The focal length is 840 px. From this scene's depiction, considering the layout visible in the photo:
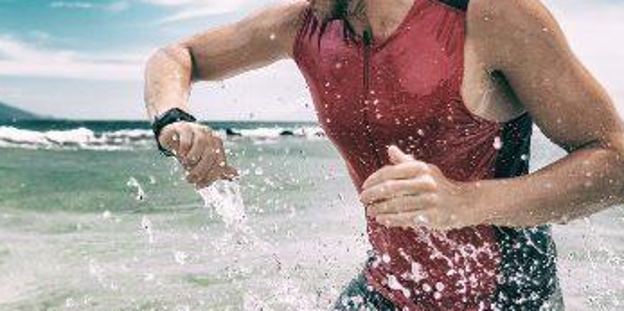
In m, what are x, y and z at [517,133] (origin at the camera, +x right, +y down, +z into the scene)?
(0.63, -0.07, 2.60)

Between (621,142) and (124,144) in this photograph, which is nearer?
(621,142)

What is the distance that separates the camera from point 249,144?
56.3 metres

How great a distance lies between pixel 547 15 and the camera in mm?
2273

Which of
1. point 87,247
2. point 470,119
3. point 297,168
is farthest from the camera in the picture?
point 297,168

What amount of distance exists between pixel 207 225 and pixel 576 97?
34.6 ft

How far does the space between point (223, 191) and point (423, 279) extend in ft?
2.50

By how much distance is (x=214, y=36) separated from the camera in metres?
3.28

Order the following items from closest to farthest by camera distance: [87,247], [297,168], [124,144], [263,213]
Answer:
[87,247], [263,213], [297,168], [124,144]

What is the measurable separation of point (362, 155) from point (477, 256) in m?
0.50

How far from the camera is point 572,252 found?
10324mm

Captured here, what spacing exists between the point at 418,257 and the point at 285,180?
19803 mm

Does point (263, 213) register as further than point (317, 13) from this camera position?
Yes

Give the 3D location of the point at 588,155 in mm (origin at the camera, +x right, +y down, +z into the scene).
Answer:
(719, -1, 2211)

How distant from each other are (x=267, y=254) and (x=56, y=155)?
2646 centimetres

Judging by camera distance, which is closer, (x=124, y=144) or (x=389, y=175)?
(x=389, y=175)

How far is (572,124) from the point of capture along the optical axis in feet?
7.49

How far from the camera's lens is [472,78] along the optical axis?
7.87 ft

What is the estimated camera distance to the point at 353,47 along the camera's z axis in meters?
2.56

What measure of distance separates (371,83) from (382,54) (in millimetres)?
104

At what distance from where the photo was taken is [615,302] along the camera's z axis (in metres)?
7.80

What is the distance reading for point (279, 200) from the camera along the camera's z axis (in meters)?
16.4

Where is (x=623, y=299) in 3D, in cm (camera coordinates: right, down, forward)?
(286, 132, 789)
